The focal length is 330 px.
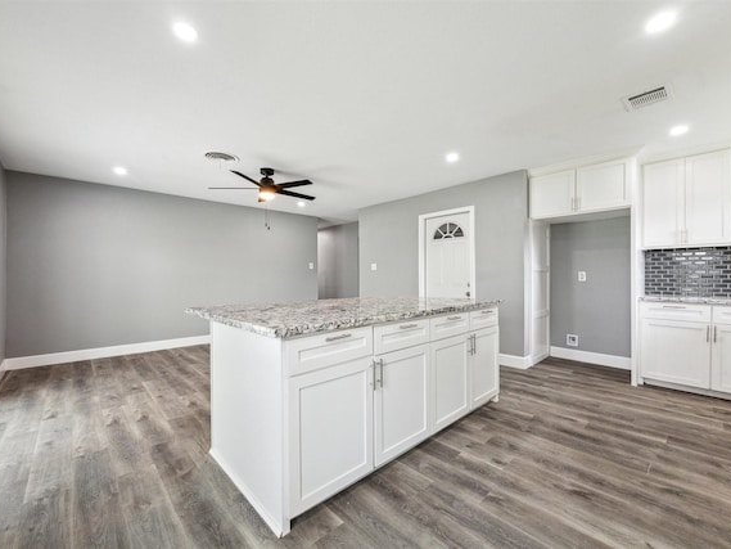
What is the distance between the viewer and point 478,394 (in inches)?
105

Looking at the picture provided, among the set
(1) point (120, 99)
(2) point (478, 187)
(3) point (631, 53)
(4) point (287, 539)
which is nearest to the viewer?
(4) point (287, 539)

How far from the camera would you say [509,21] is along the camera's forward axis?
5.41 feet

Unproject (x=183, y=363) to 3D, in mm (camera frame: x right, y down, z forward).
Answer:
(-2402, 1165, 4209)

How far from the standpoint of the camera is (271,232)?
248 inches

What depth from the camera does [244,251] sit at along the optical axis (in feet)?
19.4

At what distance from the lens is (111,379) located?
3.52 meters

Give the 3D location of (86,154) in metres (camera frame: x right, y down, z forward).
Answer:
(-2.92, -1.25, 3.33)

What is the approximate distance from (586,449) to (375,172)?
3.35 m

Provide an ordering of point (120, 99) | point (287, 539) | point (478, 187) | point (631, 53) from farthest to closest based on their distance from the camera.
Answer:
point (478, 187)
point (120, 99)
point (631, 53)
point (287, 539)

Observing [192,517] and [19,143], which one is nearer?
[192,517]

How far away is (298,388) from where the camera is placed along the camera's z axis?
1.46 m

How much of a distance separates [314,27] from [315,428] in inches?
79.1

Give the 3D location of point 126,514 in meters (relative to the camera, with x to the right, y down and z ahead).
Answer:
(-1.16, 1.17, 1.55)

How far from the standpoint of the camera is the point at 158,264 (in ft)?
16.2

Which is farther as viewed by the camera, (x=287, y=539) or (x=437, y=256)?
(x=437, y=256)

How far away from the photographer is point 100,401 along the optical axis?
115 inches

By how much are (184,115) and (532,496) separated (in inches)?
135

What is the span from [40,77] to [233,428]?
2.52 meters

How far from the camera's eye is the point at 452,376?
2383 mm

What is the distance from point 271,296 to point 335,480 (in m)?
5.06

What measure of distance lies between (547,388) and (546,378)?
1.17ft

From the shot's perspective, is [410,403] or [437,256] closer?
[410,403]
